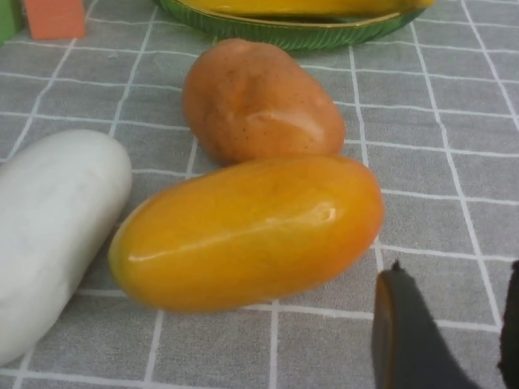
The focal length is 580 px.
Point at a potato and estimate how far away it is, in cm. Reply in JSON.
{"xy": [259, 101], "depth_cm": 27.4}
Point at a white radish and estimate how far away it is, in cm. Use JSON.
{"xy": [16, 251], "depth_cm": 21.2}
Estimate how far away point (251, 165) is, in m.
0.239
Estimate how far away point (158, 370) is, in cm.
23.3
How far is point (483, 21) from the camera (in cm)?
45.0
